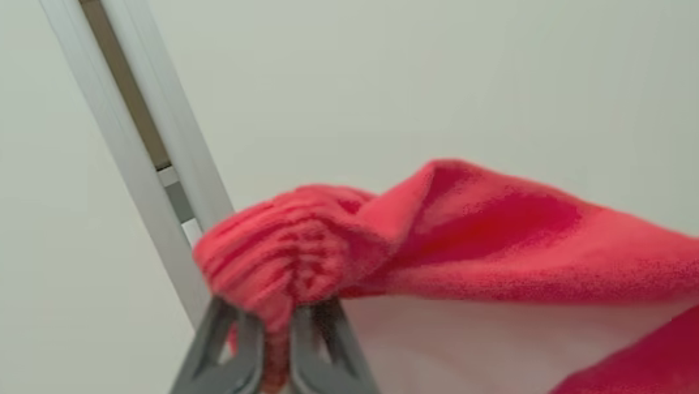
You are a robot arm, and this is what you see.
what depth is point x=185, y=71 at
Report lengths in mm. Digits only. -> 605
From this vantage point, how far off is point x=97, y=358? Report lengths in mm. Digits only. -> 555
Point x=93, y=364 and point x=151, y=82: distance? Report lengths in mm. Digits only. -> 270
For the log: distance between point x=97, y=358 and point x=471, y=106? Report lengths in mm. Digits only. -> 487
